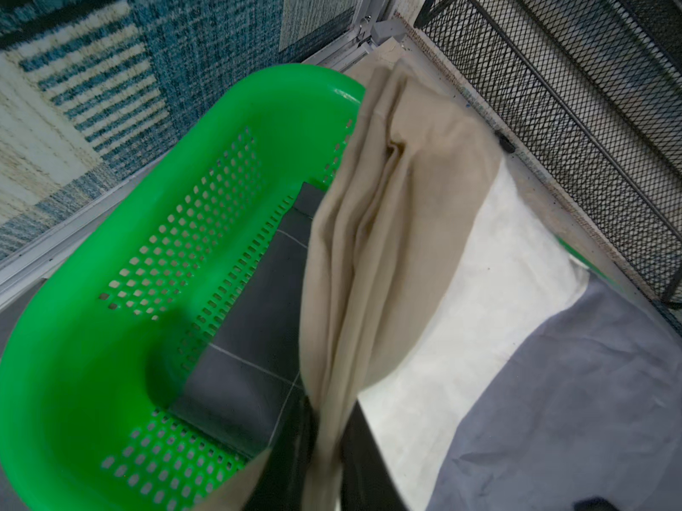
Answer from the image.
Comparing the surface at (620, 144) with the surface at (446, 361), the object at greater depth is the surface at (620, 144).
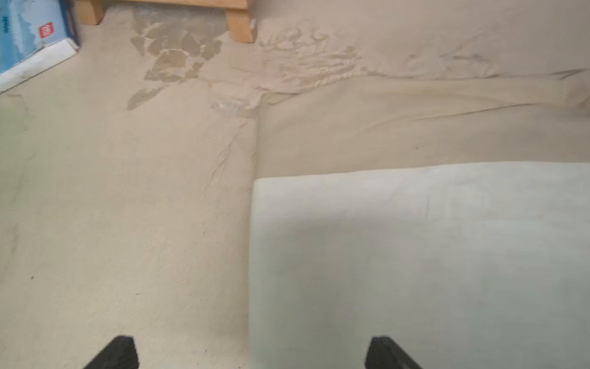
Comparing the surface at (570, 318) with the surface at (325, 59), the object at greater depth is the surface at (325, 59).
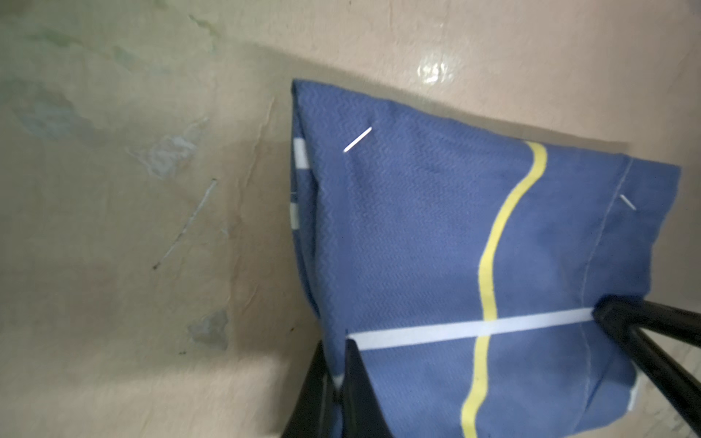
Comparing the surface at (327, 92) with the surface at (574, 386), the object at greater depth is the surface at (574, 386).
